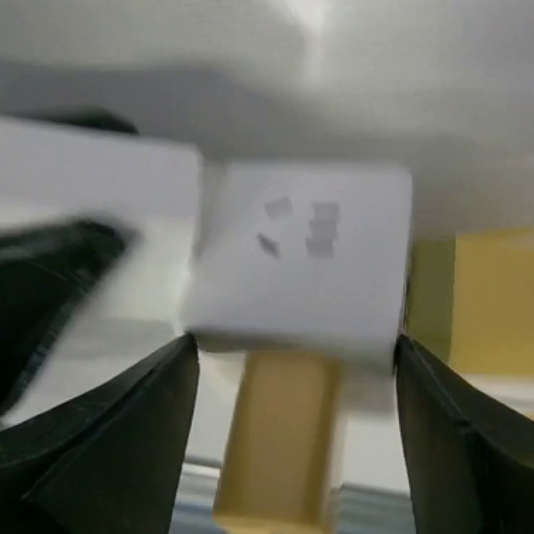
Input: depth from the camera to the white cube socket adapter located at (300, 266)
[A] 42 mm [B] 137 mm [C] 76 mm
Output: B
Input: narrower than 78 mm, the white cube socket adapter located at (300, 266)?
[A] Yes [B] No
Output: A
